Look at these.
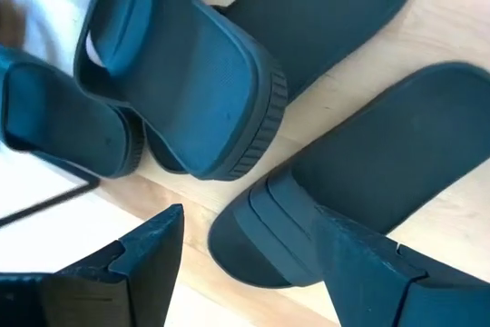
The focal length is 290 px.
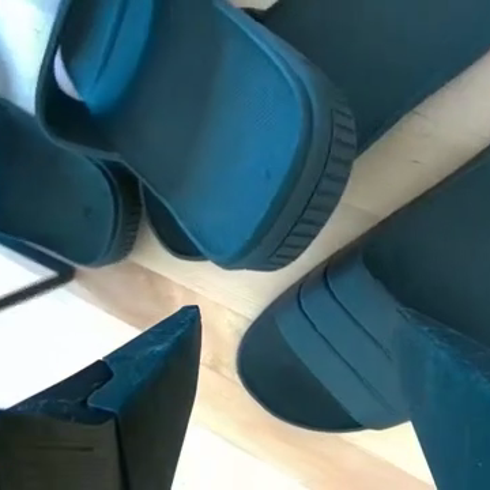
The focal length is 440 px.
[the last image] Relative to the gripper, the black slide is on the right.
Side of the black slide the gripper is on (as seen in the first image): left
